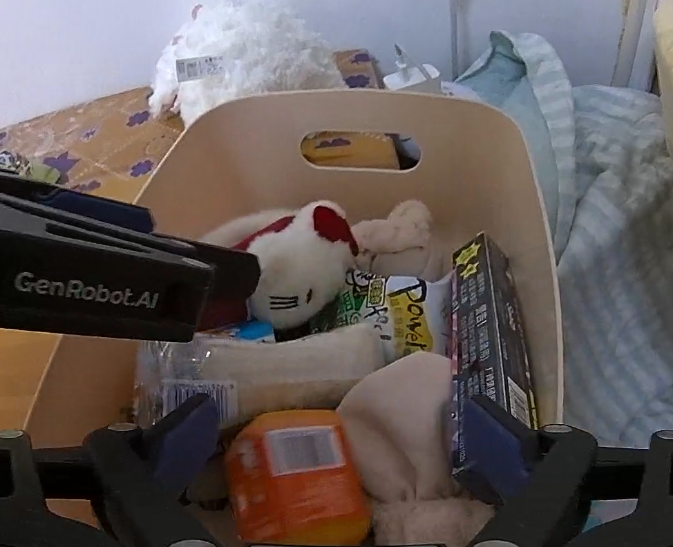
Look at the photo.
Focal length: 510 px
> Is it the case that the red scarf at pixel (267, 232) lies farther from the camera than the spot at (598, 236)? Answer yes or no.
No.
> Is it the case that the beige bin at pixel (531, 186) lies farther from the camera than the spot at (260, 14)? Answer yes or no.
No.
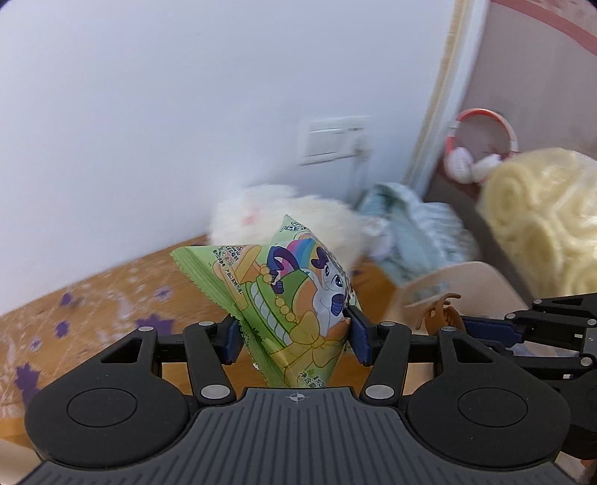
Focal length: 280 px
> Is it the case that the spot at (327, 261) lies farther from the camera than the box at pixel (466, 280)? Answer yes or no.
No.
> Is it the case that the wooden desk at pixel (112, 299) lies farther from the camera than the green snack packet at pixel (284, 295)? Answer yes or no.
Yes.
